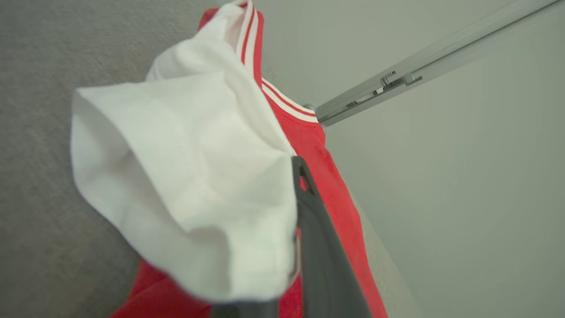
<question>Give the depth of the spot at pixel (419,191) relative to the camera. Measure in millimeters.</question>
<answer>Depth: 544 millimeters.</answer>
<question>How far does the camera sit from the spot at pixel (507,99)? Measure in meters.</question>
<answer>About 0.387 meters.</answer>
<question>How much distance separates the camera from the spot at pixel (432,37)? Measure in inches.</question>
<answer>I'd estimate 15.0 inches.</answer>
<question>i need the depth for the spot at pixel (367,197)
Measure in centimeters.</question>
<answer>Somewhere near 62.0 centimeters.</answer>
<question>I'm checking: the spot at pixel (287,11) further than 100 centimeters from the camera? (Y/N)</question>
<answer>N</answer>
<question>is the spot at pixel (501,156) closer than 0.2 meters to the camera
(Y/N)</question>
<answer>N</answer>
